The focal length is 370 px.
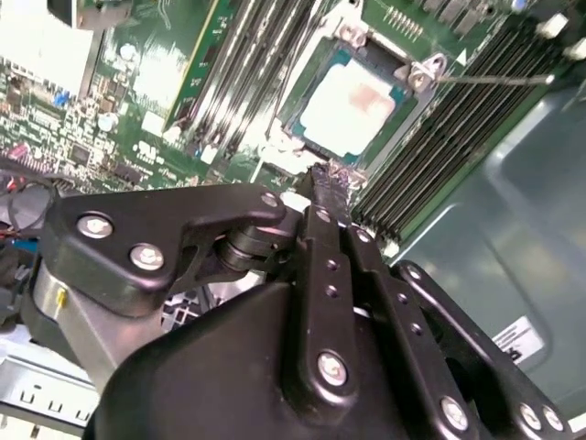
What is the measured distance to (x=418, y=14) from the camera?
184 mm

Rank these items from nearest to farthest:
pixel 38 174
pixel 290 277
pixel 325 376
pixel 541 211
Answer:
pixel 325 376, pixel 290 277, pixel 541 211, pixel 38 174

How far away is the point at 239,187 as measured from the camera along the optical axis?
0.367 feet

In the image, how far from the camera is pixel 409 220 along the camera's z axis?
249 millimetres

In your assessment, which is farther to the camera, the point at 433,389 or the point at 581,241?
the point at 581,241

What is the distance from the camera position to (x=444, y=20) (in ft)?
0.597

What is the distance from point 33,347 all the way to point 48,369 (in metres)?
0.018

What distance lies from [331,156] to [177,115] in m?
0.093

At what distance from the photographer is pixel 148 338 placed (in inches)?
2.68

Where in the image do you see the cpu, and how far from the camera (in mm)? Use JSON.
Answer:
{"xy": [348, 104], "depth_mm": 202}

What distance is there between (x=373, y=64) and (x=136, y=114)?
0.141 metres

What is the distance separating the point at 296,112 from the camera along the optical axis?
211 mm

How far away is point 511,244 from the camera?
18.1 centimetres

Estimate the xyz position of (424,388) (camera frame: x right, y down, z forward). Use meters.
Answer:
(0.025, 0.032, 0.067)

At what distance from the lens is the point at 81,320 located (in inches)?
2.62

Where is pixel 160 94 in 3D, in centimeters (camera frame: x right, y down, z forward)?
(-7.7, -7.2, 21.2)

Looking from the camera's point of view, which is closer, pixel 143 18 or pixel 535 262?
pixel 535 262

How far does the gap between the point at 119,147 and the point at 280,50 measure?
0.119 meters
